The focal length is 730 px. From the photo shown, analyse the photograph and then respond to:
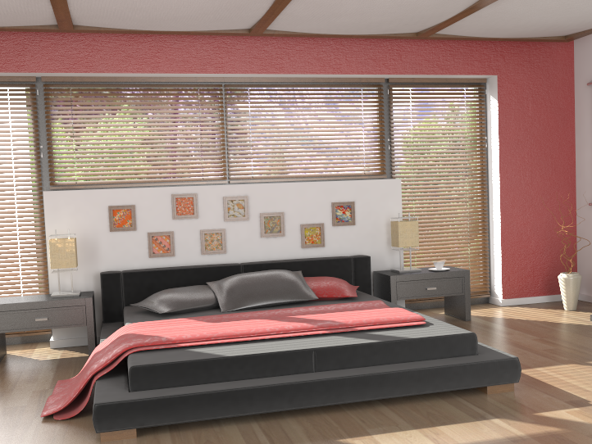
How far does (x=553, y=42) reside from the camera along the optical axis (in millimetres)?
6678

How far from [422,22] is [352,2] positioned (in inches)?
34.0

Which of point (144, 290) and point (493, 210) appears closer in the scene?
point (144, 290)

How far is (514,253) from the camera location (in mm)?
6640

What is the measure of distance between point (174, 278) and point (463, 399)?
2.65 meters

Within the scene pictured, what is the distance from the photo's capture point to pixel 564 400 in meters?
3.64

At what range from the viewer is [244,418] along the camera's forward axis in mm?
3595

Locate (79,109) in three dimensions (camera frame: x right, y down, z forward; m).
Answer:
(-1.71, -0.89, 5.86)

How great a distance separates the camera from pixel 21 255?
5799mm

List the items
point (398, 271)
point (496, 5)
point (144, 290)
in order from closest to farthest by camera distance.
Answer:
point (496, 5) < point (144, 290) < point (398, 271)

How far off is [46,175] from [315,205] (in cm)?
217

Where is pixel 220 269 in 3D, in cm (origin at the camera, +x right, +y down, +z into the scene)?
(-59, 37, 570)

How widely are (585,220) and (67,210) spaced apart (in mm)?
4543

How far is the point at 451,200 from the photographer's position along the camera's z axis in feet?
21.9

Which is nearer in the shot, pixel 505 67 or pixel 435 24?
pixel 435 24

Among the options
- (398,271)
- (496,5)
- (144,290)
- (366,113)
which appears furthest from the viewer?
(366,113)

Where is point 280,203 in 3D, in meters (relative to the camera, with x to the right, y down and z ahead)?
(-0.13, -0.15, 5.99)

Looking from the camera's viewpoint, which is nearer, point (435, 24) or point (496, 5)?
point (496, 5)

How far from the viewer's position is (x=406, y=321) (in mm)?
4193

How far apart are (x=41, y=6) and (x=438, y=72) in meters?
3.33

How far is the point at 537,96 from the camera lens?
6651mm

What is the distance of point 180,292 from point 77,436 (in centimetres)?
179

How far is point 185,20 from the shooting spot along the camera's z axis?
5042 millimetres
